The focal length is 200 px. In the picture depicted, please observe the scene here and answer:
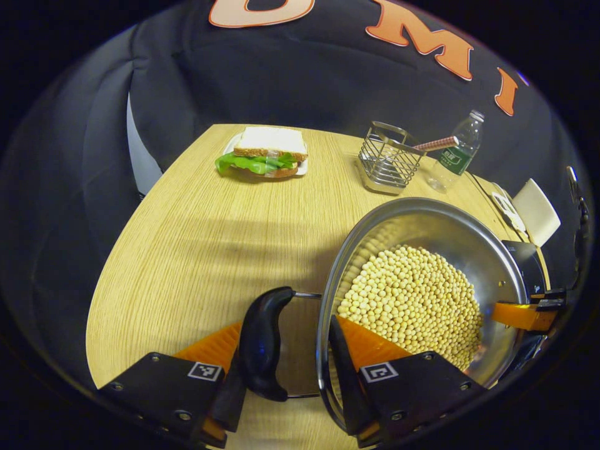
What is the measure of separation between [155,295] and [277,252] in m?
0.138

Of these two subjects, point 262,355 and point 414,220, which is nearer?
point 262,355

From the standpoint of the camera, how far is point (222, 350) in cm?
8.4

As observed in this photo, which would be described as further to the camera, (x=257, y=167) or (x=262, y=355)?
(x=257, y=167)

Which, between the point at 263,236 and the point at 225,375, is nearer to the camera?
the point at 225,375

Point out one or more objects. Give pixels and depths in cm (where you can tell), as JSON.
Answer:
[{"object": "table", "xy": [188, 250], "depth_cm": 18.6}, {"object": "water bottle", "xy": [459, 153]}, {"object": "wire basket", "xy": [389, 162]}, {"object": "plate", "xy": [303, 167], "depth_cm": 28.7}, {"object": "steel pot", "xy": [427, 232], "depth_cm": 19.9}]

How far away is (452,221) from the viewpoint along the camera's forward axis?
181 mm

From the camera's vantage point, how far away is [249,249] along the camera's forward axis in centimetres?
20.0

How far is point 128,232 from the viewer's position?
183mm

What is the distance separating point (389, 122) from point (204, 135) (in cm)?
44.2

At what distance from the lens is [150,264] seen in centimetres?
16.6

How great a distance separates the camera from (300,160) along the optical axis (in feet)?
0.875

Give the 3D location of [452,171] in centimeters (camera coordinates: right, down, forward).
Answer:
(30.7, -12.2, 30.1)

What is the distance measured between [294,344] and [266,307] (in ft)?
0.230

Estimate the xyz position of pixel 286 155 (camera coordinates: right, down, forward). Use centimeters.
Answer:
(-1.7, -10.7, 25.5)

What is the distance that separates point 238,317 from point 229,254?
7.3 centimetres

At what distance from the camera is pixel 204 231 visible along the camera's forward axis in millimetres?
205

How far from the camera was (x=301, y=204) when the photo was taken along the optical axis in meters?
0.253
